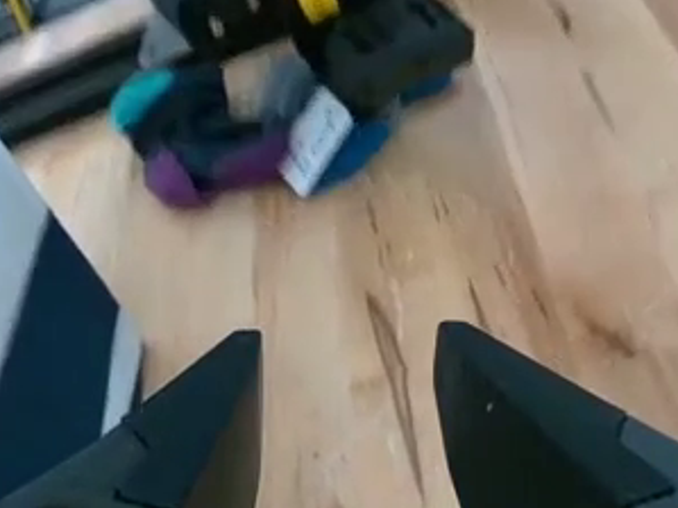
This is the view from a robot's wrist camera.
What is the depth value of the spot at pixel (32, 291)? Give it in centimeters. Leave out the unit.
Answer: 27.7
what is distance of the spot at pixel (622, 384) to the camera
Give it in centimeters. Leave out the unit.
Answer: 26.6
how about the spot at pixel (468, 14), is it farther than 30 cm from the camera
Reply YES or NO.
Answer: YES
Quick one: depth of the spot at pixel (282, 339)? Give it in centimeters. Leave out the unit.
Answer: 33.5
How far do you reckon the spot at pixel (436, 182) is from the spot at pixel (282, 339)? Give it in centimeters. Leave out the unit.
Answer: 10.6
